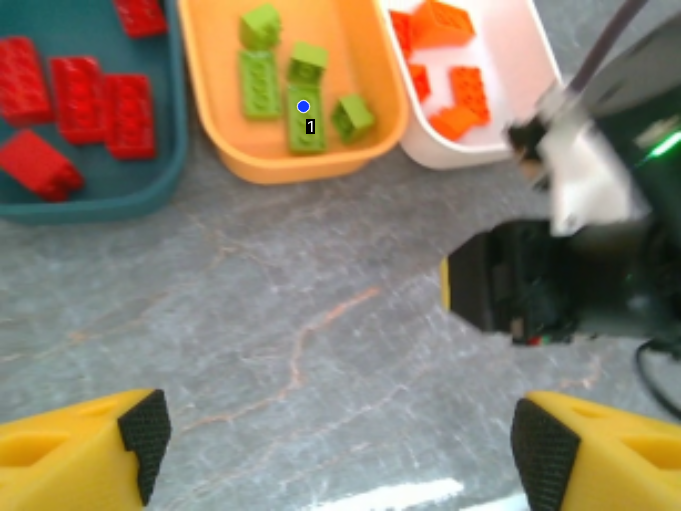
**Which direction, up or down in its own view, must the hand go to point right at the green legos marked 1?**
Up

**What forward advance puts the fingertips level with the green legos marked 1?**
330 mm

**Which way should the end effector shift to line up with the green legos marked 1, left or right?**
Left

